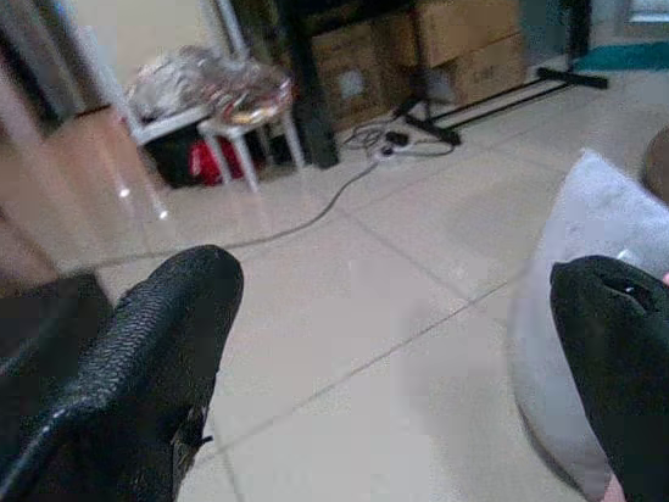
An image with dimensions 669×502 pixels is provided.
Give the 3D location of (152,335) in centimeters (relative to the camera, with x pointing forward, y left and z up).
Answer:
(6.7, 2.4, -1.1)

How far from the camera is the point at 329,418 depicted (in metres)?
0.90

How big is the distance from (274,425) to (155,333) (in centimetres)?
91.8

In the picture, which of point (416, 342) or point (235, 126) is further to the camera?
point (235, 126)

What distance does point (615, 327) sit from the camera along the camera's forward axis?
0.08 meters

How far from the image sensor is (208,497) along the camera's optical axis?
0.85 metres

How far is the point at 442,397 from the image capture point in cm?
87.4

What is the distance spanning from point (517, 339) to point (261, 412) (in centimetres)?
50.8

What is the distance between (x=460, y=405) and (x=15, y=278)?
101.9 cm

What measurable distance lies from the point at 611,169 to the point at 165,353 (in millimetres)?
689

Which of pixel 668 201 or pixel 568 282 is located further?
pixel 668 201

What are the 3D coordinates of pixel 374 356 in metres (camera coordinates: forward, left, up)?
(0.999, -0.083, -0.212)

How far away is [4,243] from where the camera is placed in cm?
114.7

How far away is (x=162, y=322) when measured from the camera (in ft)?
0.23

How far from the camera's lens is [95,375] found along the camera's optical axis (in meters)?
0.06

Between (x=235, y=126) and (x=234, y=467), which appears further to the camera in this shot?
(x=235, y=126)

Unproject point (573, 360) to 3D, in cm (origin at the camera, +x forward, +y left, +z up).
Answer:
(9.3, -4.6, -2.1)

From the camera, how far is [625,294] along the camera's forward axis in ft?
0.25

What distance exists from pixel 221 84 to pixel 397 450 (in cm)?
130.7

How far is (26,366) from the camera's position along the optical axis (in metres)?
0.77

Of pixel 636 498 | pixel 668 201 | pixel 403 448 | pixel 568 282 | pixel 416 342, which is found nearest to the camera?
pixel 636 498

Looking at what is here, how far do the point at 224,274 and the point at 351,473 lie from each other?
80.1 cm

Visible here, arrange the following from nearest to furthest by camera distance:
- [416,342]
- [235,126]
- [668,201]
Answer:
[668,201] < [416,342] < [235,126]
